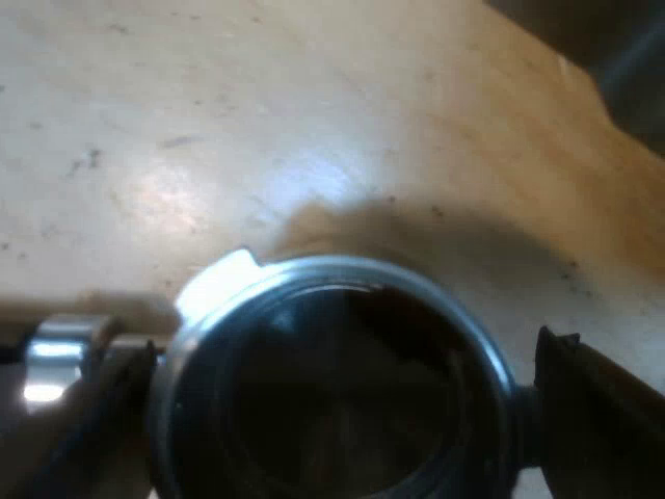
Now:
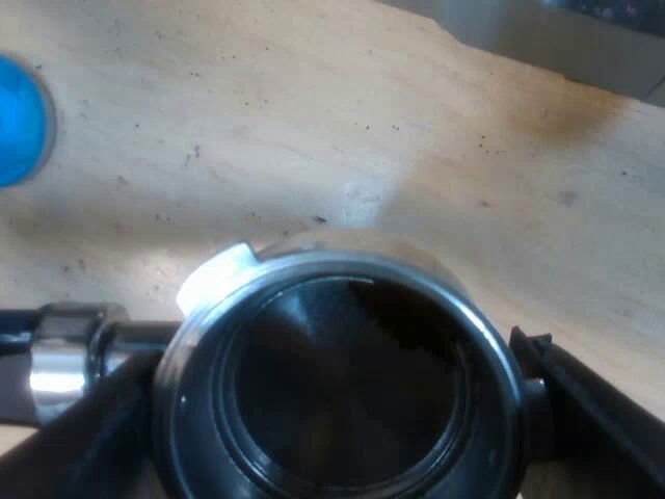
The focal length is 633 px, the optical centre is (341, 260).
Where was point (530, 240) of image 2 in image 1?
hidden
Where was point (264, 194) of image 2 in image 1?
[194, 260]
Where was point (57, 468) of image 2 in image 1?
on the gripper
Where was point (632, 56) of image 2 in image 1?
out of view
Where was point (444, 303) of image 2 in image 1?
on the gripper
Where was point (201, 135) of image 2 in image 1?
[104, 136]
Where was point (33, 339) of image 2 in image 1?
moved
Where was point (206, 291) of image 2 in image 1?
moved
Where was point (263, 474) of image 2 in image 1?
moved
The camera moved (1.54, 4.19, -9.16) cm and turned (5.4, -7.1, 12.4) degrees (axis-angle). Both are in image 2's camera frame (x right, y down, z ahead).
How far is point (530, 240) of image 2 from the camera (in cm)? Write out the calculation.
Same point in image 1: hidden, so can't triangulate
Estimated depth: about 21.5 cm
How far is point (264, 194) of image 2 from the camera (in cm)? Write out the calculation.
Same point in image 1: (194, 260)
Lens distortion: small
Corrected for the turn = (194, 260) rotated by (-5.4, 7.1, -12.4) degrees = (283, 342)
Shift in y = 342 - 194 = 148 px
Pixels from centre = 342 - 260 = 82 px
Depth = (focal length * move down - pixels from centre * move ahead) / shift = (633 * 4.19 - 82 * (-9.16)) / 148 = (2652.27 - (-751.12)) / 148 = 3403.39 / 148 = 23.0 cm
